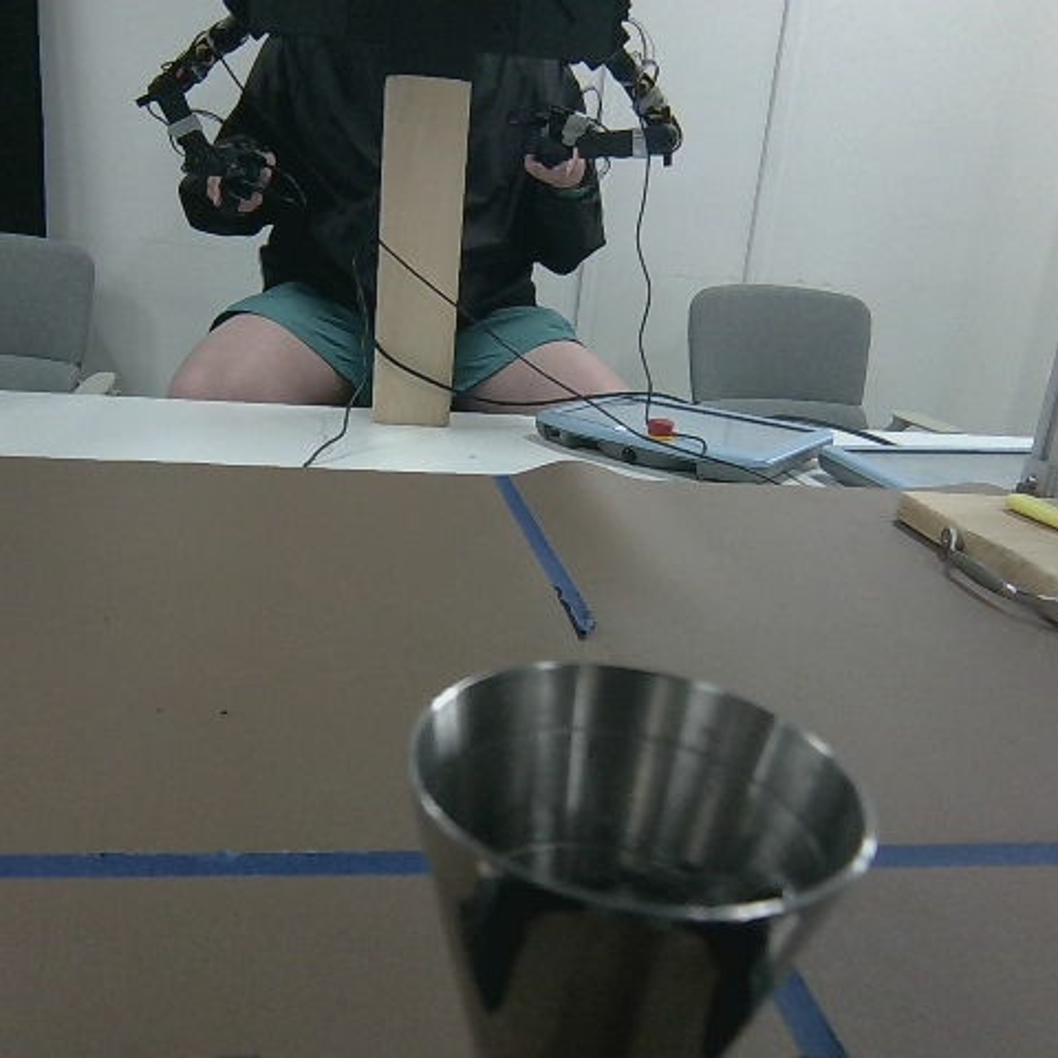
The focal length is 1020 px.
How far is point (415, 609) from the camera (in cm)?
44.8
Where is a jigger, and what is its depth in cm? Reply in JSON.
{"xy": [640, 838], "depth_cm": 12.8}
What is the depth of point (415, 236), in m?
1.199
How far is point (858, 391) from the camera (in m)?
2.319
